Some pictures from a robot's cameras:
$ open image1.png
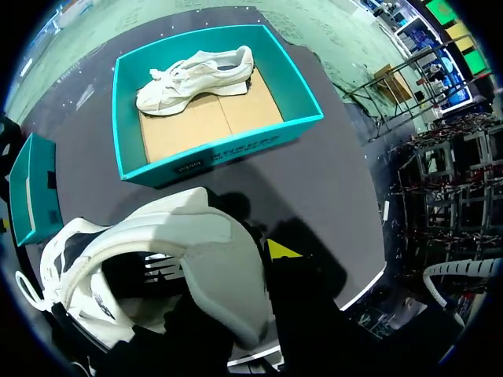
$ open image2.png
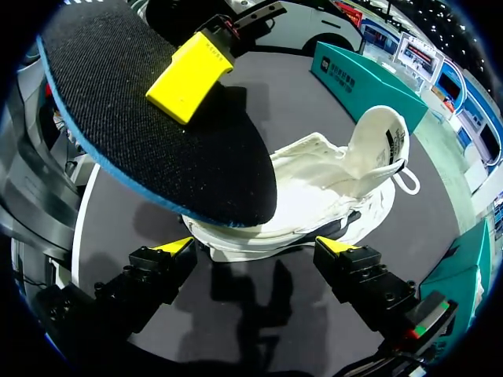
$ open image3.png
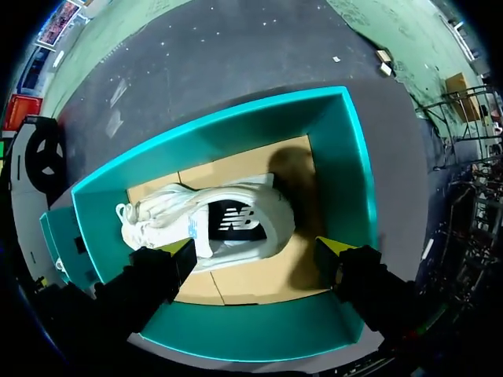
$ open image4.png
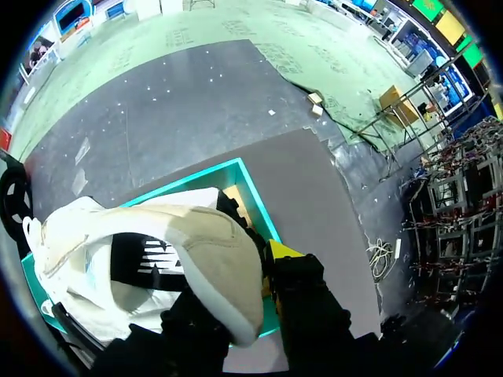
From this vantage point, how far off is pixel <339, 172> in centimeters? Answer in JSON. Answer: {"result_cm": 134.8}
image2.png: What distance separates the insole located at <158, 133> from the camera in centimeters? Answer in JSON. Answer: {"result_cm": 4.8}
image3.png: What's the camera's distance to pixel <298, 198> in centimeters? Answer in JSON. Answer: {"result_cm": 23.7}
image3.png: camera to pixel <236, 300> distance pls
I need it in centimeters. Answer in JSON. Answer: {"result_cm": 26.1}
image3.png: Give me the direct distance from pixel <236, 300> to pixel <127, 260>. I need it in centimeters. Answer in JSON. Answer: {"result_cm": 22.3}
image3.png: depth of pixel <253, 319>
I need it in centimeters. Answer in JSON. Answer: {"result_cm": 21.6}
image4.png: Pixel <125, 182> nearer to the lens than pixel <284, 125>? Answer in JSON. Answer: {"result": true}
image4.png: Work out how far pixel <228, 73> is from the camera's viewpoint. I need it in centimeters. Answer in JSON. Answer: {"result_cm": 145.4}
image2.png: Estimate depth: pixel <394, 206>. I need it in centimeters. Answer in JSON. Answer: {"result_cm": 23.0}
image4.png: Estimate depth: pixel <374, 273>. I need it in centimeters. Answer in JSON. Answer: {"result_cm": 112.7}
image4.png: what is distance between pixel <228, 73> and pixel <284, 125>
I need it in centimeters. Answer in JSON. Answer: {"result_cm": 82.0}
